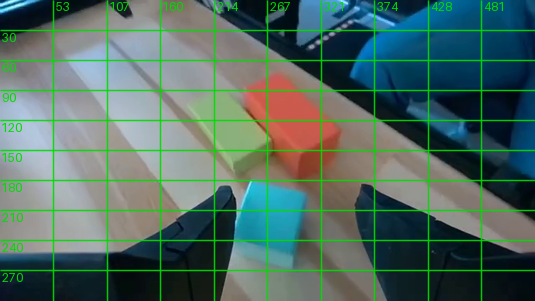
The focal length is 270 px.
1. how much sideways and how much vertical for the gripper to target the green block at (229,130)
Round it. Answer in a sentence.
Pointing the fingers straight at the green block at (229,130) calls for a shift of 4 centimetres left and 1 centimetre up.
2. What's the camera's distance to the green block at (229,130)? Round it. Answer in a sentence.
In this image, the depth of the green block at (229,130) is roughly 17 centimetres.
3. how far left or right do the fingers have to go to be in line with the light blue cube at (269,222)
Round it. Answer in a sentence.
The side offset from the fingertips to the light blue cube at (269,222) works out to 1 centimetre left.
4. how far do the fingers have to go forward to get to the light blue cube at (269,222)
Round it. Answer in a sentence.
To be level with the light blue cube at (269,222), the gripper must still advance 1 centimetre.
